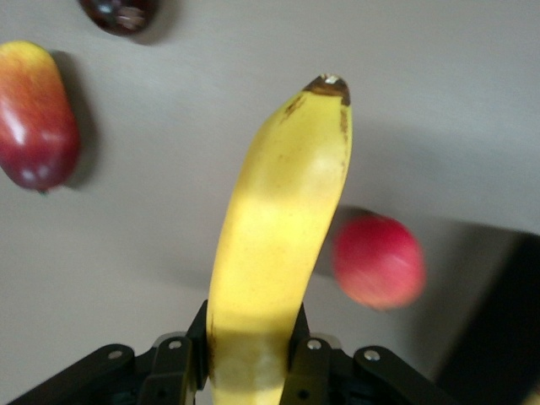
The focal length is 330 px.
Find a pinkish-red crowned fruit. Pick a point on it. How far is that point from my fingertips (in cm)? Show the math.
Where the fingertips would meet: at (252, 329), depth: about 16.4 cm
Pinkish-red crowned fruit: at (378, 261), depth: about 25.6 cm
Ahead = object depth - fingertip depth = 25.6 - 16.4 = 9.2 cm
Right of the fingertips: about 9.3 cm
Down from the fingertips: about -1.8 cm
Distance = sqrt(ahead^2 + right^2 + down^2) = sqrt(9.2^2 + 9.3^2 + (-1.8)^2) = 13.2 cm
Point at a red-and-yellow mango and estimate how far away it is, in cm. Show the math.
Position in the image: (35, 113)
Edges: (40, 47), (40, 191)
Size in the image = 191 - 47 = 144 px
Physical size: about 11.7 cm
Depth = focal length * physical size / size in the image = 330 * 11.7 / 144 = 26.8 cm
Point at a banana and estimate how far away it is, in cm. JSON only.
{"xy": [274, 228], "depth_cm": 11.0}
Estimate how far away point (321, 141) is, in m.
0.104
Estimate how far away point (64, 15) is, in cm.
27.9
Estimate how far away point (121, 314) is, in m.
0.363
